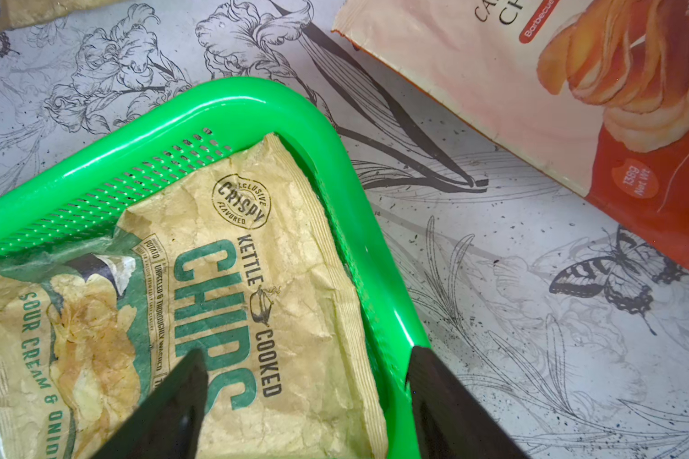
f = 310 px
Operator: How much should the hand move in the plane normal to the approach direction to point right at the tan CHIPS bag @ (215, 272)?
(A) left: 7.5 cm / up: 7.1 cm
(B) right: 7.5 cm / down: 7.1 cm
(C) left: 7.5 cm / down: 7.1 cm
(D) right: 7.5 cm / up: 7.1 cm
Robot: (C) left: 7.5 cm / down: 7.1 cm
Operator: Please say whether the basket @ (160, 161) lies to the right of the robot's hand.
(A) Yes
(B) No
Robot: (B) No
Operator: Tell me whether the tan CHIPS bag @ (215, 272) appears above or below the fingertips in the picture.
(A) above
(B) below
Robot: (A) above
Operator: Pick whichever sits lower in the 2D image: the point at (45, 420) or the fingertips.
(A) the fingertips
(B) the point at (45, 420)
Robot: (B) the point at (45, 420)
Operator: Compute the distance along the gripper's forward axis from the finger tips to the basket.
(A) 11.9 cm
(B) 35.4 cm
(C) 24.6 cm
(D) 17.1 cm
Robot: (A) 11.9 cm
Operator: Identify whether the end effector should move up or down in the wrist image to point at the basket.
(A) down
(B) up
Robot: (B) up
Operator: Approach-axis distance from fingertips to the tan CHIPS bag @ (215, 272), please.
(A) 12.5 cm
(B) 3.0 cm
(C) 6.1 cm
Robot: (A) 12.5 cm
